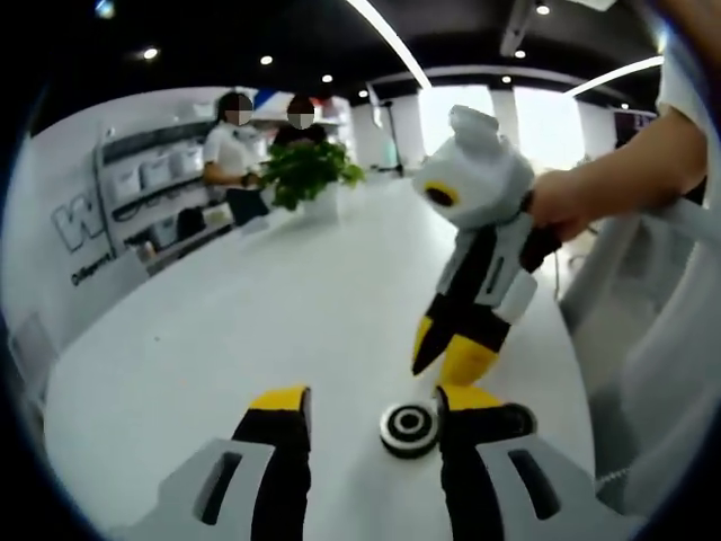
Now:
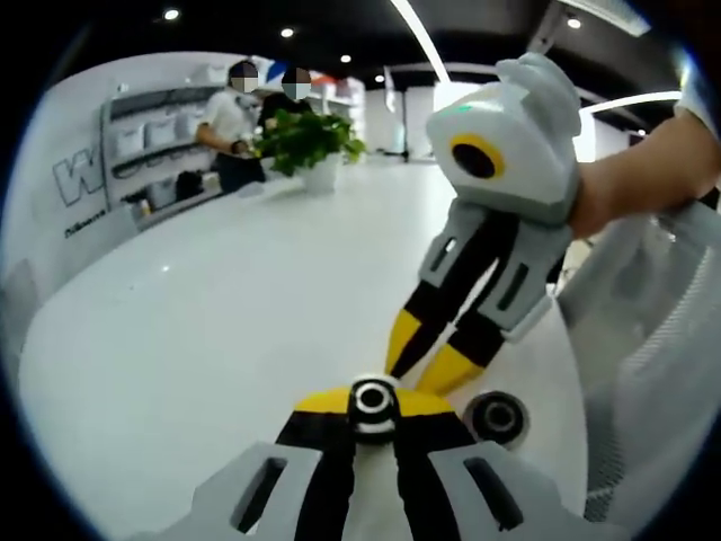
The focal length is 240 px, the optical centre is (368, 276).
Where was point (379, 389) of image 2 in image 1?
[414, 414]
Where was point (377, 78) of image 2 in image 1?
[361, 93]
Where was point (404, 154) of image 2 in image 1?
[399, 168]
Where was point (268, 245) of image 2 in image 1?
[286, 284]
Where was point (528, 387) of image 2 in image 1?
[537, 389]
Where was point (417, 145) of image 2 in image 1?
[410, 156]
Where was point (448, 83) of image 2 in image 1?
[431, 89]
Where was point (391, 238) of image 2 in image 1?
[401, 265]
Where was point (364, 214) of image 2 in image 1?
[371, 242]
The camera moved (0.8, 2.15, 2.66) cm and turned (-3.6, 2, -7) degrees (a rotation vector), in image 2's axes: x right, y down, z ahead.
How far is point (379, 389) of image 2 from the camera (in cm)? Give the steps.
Same point in image 1: (414, 414)
Lens distortion: too large to triangulate
Depth by eye: about 12.3 cm
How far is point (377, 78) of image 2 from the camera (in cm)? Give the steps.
Same point in image 1: (361, 93)
Lens distortion: too large to triangulate
Depth by eye: about 373.5 cm
